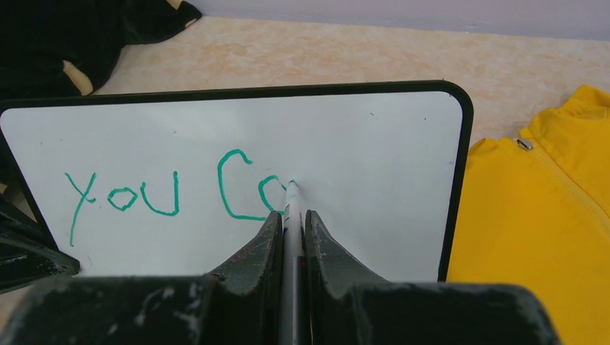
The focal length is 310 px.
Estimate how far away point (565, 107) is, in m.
0.359
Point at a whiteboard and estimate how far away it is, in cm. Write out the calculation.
Pixel: (155, 172)
Edge pixels: (23, 181), (461, 181)
Apparent size = 461 - 23 = 438 px
Real size ≈ 29.8 cm
Depth = focal length · real size / apparent size = 310 · 29.8 / 438 = 21.1 cm
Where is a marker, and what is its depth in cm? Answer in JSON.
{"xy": [293, 247], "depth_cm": 10.5}
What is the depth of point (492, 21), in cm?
46.4
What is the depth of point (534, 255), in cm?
26.3
